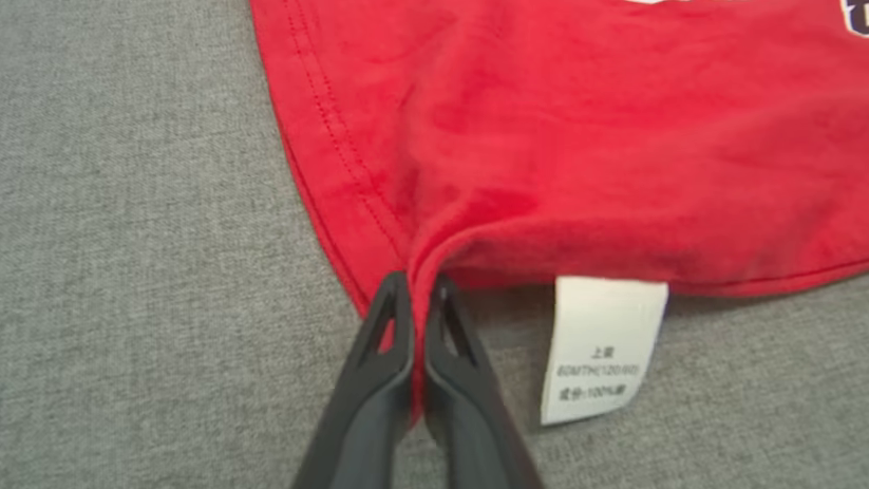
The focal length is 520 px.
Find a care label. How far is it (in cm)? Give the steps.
Location: (602, 348)
Opposite edges: (596, 415), (613, 280)
Apparent span = sqrt((613 - 596)^2 + (415 - 280)^2) = 136 px
Actual span ≈ 3.1 cm
Distance from the camera = focal length * actual span / apparent span = 520 * 3.1 / 136 = 11.9 cm
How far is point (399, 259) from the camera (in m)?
0.129
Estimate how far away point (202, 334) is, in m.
0.120
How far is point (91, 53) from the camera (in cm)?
17.3
